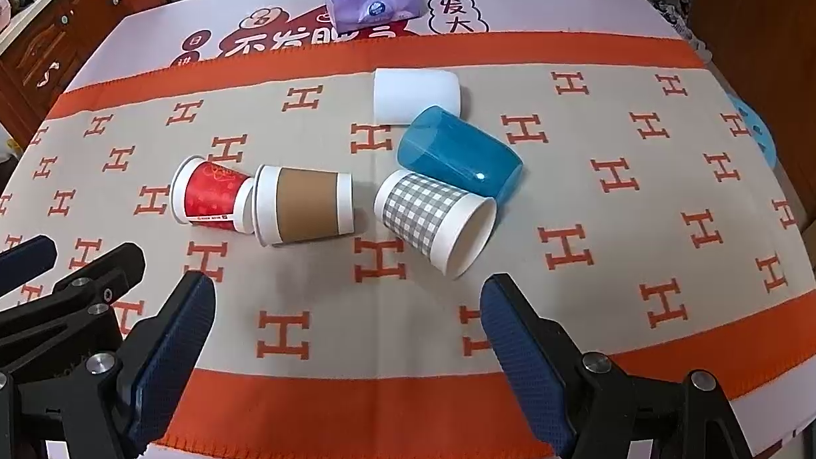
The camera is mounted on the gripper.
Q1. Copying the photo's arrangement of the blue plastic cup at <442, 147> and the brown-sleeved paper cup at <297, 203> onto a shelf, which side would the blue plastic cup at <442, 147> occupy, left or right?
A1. right

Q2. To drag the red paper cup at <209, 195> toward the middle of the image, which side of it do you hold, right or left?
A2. right

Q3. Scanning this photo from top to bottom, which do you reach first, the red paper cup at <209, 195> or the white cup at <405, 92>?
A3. the white cup

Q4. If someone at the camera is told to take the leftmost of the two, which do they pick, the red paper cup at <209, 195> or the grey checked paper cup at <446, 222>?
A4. the red paper cup

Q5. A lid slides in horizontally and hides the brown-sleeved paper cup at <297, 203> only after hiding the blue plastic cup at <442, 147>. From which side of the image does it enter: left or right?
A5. right

